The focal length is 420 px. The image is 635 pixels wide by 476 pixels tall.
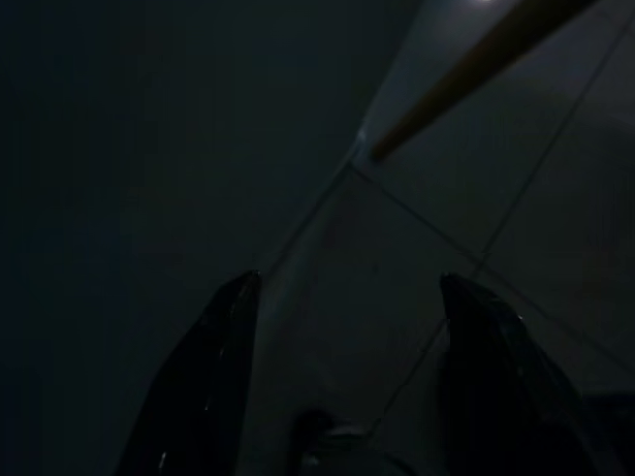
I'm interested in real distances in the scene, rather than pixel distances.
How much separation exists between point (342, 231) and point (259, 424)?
1.080 ft

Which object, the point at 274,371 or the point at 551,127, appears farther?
the point at 551,127

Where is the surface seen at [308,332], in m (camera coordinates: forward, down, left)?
(0.663, 0.152, 0.014)

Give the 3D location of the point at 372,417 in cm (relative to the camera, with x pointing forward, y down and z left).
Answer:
(64.4, 28.0, -8.6)

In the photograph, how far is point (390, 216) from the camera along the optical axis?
28.15 inches

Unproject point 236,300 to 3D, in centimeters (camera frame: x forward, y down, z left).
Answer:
(9.0, 1.4, 1.7)

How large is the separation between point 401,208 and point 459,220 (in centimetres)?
10.9

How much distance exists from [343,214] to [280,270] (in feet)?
0.467

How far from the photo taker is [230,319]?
83 millimetres

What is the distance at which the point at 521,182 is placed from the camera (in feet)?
2.514

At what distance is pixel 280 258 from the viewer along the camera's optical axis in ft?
2.212

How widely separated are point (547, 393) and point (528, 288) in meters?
0.740

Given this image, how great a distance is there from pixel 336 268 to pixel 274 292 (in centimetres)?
10.9

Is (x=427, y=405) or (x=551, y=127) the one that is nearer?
(x=427, y=405)

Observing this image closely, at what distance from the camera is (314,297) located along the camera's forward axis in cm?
67.5

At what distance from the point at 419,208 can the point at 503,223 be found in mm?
159

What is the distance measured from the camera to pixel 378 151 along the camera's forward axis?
0.697 metres

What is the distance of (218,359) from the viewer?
0.075 meters

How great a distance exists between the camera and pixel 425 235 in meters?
0.716

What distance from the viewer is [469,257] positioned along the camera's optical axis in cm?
71.8
